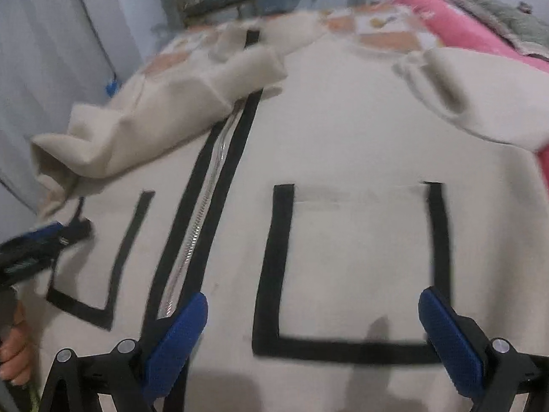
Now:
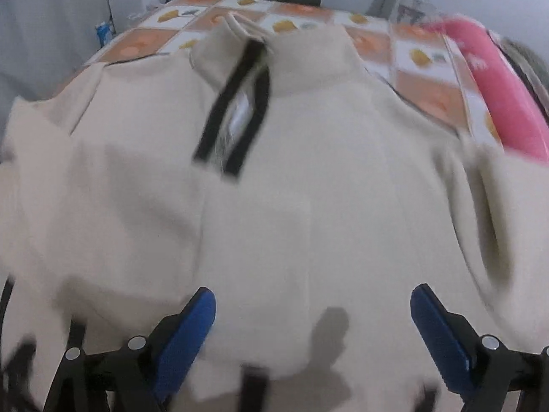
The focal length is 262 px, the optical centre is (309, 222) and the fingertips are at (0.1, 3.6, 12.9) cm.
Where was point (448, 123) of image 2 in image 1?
[402, 50]
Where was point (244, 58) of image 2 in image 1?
[246, 44]
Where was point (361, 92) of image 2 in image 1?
[329, 45]
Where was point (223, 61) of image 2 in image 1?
[233, 49]
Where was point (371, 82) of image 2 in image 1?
[335, 39]
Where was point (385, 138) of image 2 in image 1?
[351, 64]
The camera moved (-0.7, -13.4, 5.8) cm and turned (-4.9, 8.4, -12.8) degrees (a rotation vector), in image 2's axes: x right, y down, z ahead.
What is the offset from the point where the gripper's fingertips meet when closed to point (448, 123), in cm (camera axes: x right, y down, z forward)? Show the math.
In image 1: (402, 50)
Lens distortion: too large to triangulate
Depth by eye ≈ 25.6 cm
Right of the camera ≈ 16.1 cm
Down from the camera ≈ -11.4 cm
From the fingertips = (right, down, depth) - fingertips = (16.1, -11.4, 25.6) - (0.1, 3.6, 12.9) = (16.0, -15.0, 12.7) cm
If I closed now, would that point be between the fingertips? no
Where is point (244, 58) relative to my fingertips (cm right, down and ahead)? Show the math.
In image 1: (246, 44)
Lens distortion: too large to triangulate
Depth by eye ≈ 18.0 cm
Right of the camera ≈ -5.4 cm
Down from the camera ≈ -13.4 cm
From the fingertips = (right, down, depth) - fingertips = (-5.4, -13.4, 18.0) - (0.1, 3.6, 12.9) = (-5.5, -17.0, 5.1) cm
If I closed now, would that point be between the fingertips? no
